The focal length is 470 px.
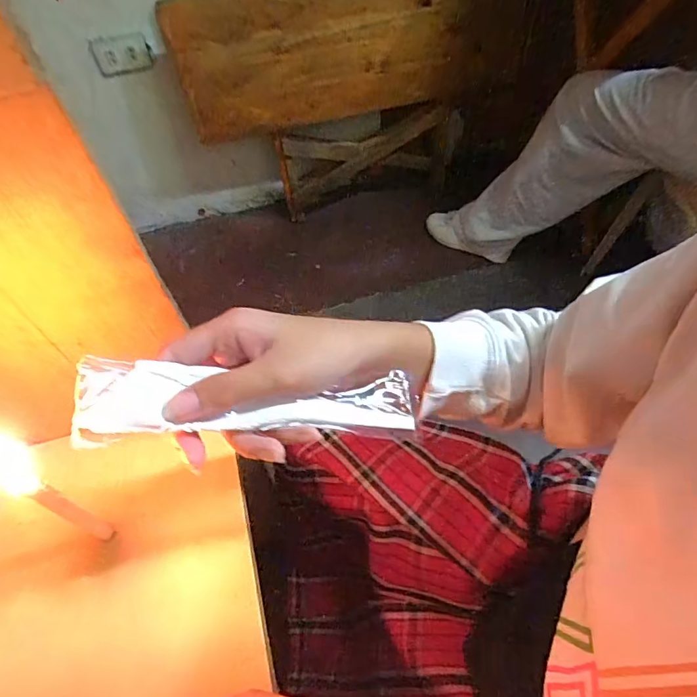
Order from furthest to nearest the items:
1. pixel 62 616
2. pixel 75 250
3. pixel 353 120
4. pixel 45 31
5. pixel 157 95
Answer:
1. pixel 353 120
2. pixel 157 95
3. pixel 45 31
4. pixel 62 616
5. pixel 75 250

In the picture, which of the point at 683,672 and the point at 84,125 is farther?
the point at 84,125

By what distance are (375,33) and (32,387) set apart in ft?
3.695

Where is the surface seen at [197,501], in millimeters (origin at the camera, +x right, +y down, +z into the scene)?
(-136, 139, 423)

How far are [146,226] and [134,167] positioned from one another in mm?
196

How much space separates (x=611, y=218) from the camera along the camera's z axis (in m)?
1.001

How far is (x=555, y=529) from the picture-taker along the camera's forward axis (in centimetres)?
41.7

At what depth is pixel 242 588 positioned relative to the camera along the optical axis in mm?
386

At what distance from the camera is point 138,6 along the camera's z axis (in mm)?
1095

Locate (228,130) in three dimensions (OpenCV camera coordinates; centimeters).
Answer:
(-33.5, -60.6, 130.3)

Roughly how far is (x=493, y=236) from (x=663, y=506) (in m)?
1.121

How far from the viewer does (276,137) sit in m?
1.325

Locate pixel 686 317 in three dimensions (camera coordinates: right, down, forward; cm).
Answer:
(17.0, -1.6, 23.5)

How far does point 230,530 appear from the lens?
1.347ft

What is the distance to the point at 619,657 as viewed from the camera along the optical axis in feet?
0.715

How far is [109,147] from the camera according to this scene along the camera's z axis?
1.296 m

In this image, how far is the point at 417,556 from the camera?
48.6 cm

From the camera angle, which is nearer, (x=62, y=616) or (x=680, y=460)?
(x=680, y=460)

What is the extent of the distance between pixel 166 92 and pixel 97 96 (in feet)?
0.557

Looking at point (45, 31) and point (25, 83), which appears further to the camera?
point (45, 31)

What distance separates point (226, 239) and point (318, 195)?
358 mm

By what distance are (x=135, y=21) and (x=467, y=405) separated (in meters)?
1.257

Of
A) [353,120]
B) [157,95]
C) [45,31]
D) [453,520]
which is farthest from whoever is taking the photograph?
[353,120]
